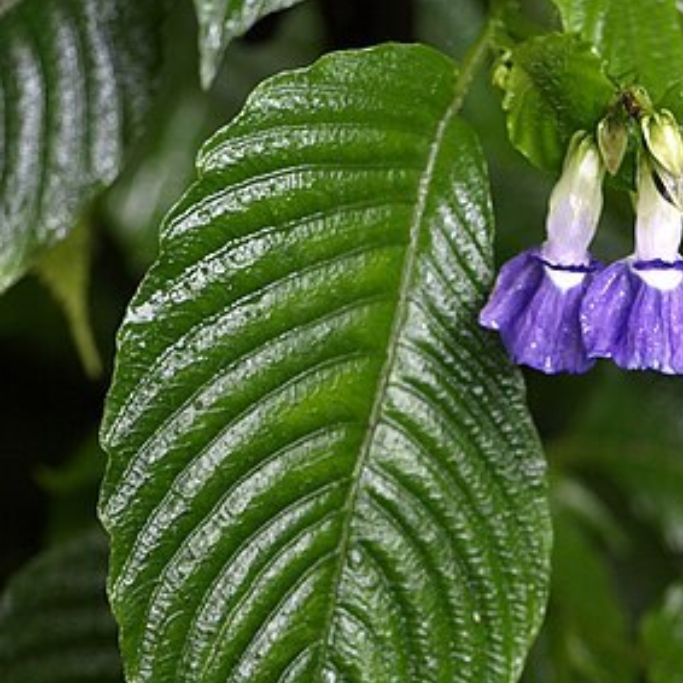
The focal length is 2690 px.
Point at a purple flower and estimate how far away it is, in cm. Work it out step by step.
Pixel: (553, 273)
Edges: (529, 365), (590, 136)
Span in pixels = sqrt((590 - 529)**2 + (365 - 136)**2) = 237 px
Physical span ~ 3.6 cm
Depth = focal length * physical span / span in pixels = 2690 * 3.6 / 237 = 40.9 cm
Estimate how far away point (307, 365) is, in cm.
42.0
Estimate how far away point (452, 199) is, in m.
0.430
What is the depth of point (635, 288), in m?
0.404
